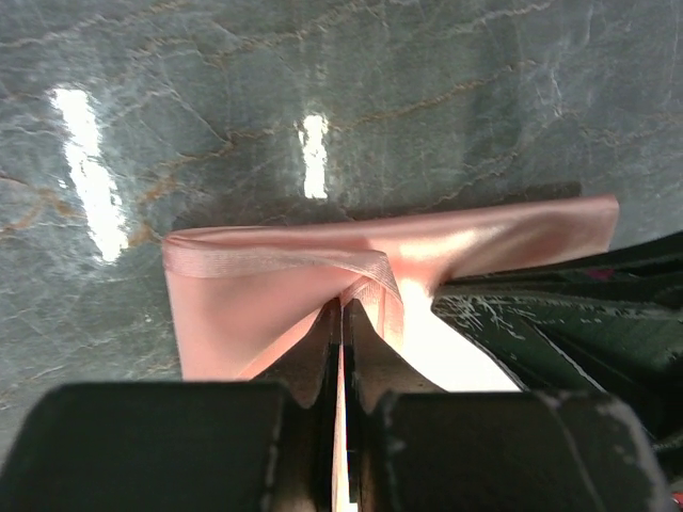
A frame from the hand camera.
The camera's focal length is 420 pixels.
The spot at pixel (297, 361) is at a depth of 9.2 centimetres.
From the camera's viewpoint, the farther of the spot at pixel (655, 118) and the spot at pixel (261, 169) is the spot at pixel (655, 118).
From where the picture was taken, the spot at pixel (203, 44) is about 11.3 centimetres away.
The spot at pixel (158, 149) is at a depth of 12.0 centimetres.
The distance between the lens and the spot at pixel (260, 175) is 13.2 centimetres.
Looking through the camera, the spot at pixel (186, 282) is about 13.3 centimetres away.
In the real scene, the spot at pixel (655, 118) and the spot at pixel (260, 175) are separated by 16.2 centimetres, point to point.
